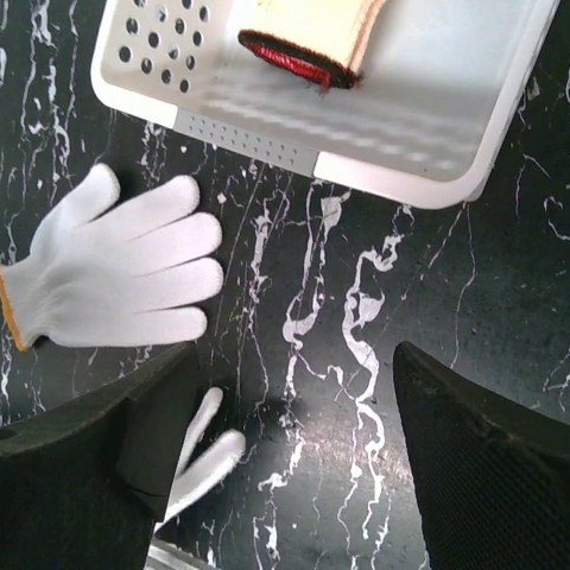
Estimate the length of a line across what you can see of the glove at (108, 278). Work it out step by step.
True span ≈ 13.3 cm
Edge pixels: (105, 165), (111, 345)
Span in pixels = √((111 - 105)² + (345 - 165)²) = 180 px
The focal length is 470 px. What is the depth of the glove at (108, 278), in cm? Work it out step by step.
Distance from the camera = focal length · true span / span in pixels = 470 · 13.3 / 180 = 34.7 cm
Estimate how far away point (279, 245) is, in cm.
29.5
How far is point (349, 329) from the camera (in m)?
0.276
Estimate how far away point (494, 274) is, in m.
0.241
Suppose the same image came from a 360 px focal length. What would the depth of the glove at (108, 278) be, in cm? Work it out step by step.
Distance from the camera = focal length · true span / span in pixels = 360 · 13.3 / 180 = 26.6 cm
